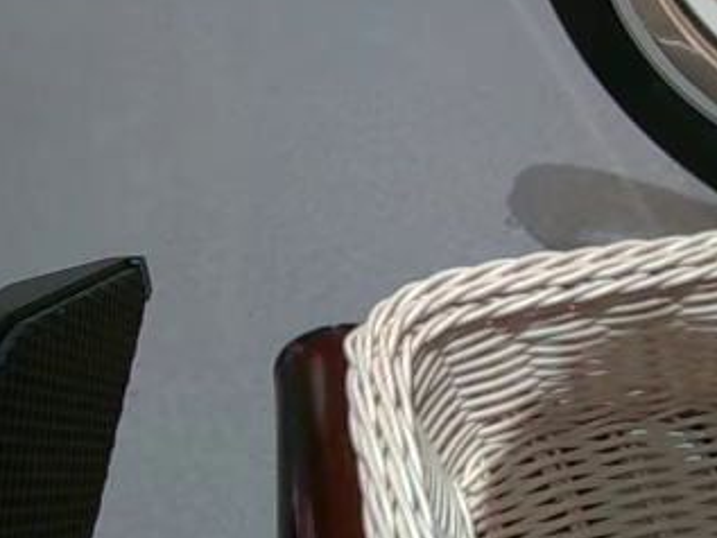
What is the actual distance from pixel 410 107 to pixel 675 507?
76.3 cm

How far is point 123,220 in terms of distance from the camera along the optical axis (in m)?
0.941

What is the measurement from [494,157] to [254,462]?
399 millimetres

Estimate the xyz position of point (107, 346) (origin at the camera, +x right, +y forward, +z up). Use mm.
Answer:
(-28, 103, -9)

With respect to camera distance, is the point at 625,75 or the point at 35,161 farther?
the point at 35,161

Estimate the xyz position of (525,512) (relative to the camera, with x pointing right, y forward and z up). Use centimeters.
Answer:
(5.1, 27.5, -7.4)

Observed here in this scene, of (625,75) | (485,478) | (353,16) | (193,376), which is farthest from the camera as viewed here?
(353,16)

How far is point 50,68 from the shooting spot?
45.77 inches

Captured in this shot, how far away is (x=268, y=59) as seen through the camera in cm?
109.8

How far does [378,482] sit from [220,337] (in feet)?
1.969

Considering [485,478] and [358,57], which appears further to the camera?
[358,57]

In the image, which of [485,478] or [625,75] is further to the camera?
[625,75]

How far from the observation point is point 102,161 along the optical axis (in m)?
1.012

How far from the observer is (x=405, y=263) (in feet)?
2.743

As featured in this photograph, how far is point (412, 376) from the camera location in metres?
0.254

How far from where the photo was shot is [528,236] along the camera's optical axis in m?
0.832

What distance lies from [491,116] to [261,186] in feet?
0.858

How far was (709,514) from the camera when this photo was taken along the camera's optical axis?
0.273 metres

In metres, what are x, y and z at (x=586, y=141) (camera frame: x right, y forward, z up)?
(0.239, 0.908, 0.134)

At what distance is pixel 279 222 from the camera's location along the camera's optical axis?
0.900 meters

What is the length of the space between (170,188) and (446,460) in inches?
29.51

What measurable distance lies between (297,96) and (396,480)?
85.3 centimetres

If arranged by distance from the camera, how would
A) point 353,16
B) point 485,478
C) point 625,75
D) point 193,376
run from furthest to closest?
point 353,16 > point 193,376 > point 625,75 > point 485,478
